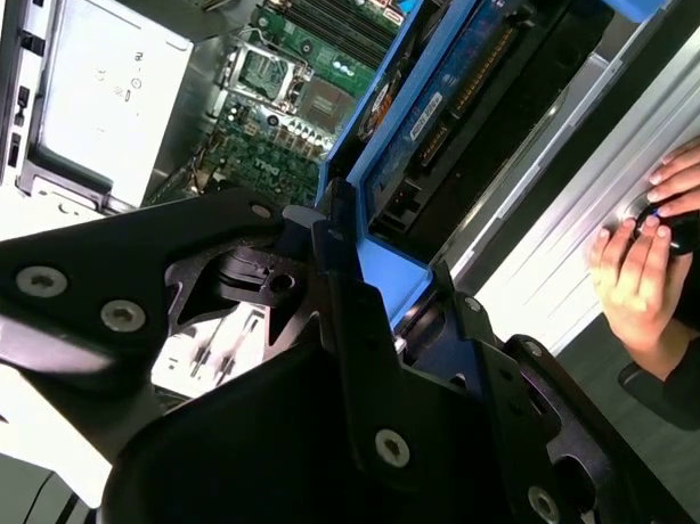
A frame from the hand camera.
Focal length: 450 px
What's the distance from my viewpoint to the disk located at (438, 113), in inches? Roughly 5.0 inches.
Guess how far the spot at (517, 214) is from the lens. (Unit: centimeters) I'd estimate 31.9 centimeters.
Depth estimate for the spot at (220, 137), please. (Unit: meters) Roughly 0.444 meters from the viewpoint.
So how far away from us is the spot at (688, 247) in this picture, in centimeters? Close to 47.0 centimeters.
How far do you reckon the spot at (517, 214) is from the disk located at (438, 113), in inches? Looks like 8.4 inches.
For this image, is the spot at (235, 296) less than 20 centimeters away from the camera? Yes.
